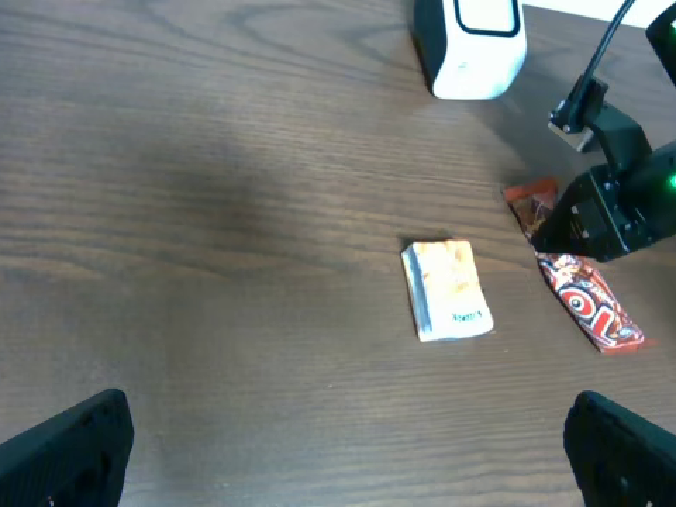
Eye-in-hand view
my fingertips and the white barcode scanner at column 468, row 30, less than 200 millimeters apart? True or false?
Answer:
false
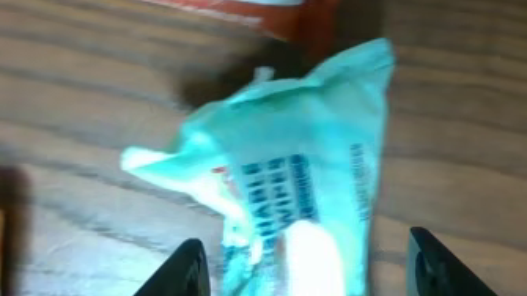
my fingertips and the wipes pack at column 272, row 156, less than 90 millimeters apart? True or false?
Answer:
true
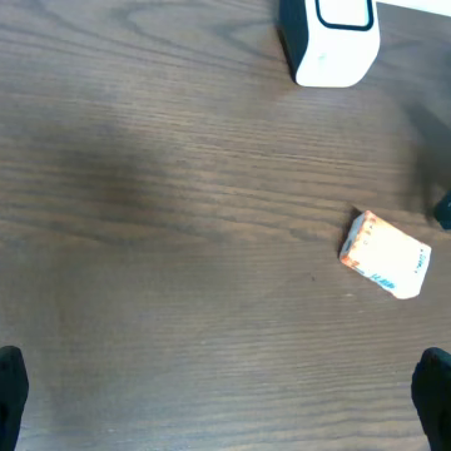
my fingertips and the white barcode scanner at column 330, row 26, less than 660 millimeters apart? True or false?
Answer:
true
